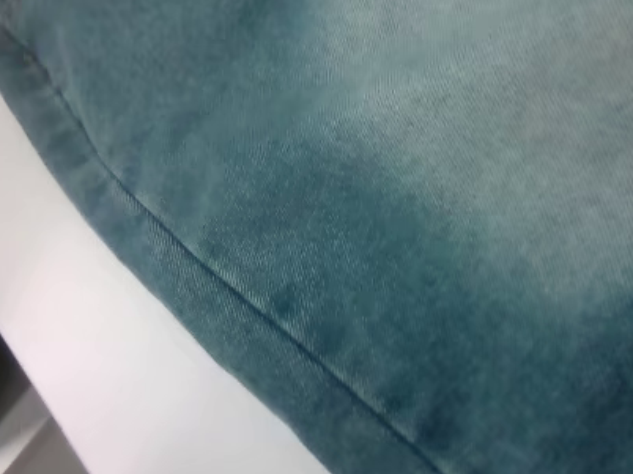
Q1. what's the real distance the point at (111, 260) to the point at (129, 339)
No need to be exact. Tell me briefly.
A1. The estimated distance from the point at (129, 339) to the point at (111, 260) is 3 cm.

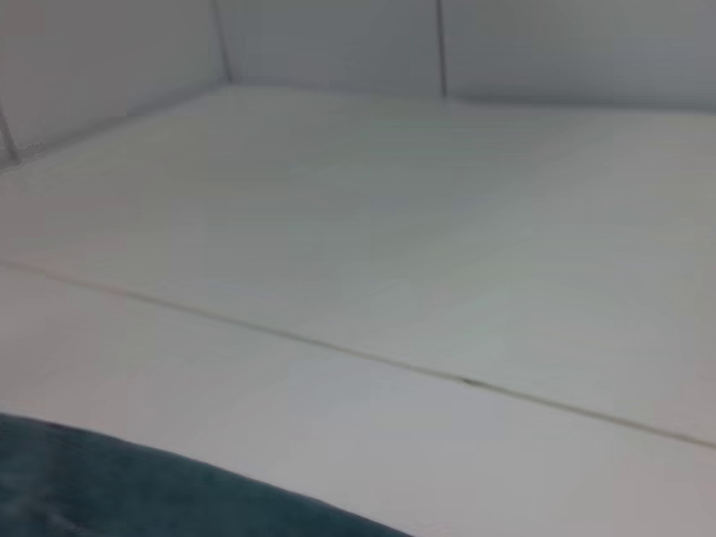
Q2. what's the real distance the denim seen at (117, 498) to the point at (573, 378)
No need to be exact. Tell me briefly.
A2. The estimated distance from the point at (573, 378) to the denim seen at (117, 498) is 25 cm.

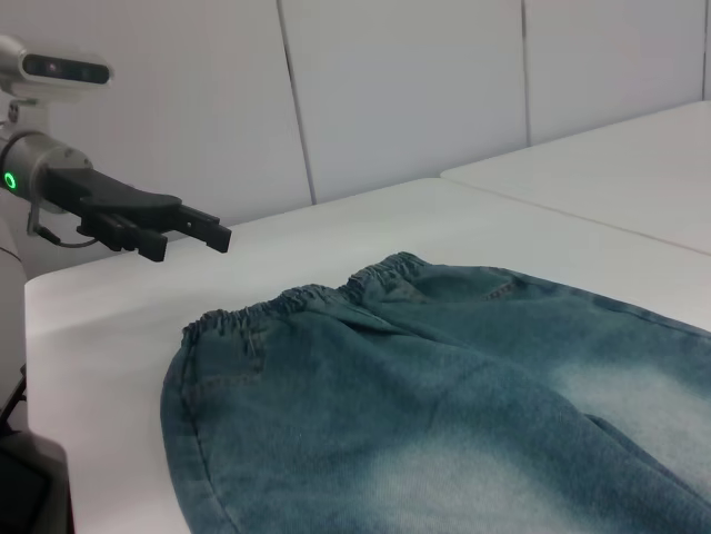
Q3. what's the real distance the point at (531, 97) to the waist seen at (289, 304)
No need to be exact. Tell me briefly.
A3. The estimated distance from the waist seen at (289, 304) to the point at (531, 97) is 64 cm.

